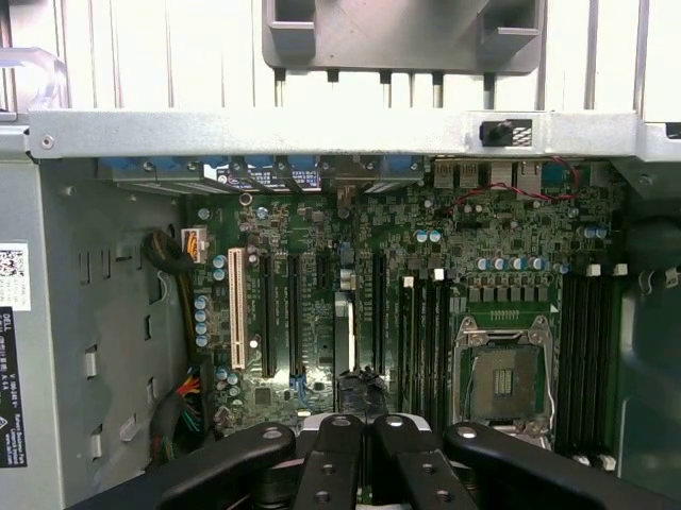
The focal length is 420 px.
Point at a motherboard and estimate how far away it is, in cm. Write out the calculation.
Location: (419, 289)
Edges: (194, 295), (561, 297)
Apparent size = sqrt((561 - 194)^2 + (297 - 295)^2) = 367 px
Physical size: about 27.3 cm
Distance = focal length * physical size / apparent size = 420 * 27.3 / 367 = 31.2 cm
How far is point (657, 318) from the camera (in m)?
0.287
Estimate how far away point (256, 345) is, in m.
0.299
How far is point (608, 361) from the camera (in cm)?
31.7
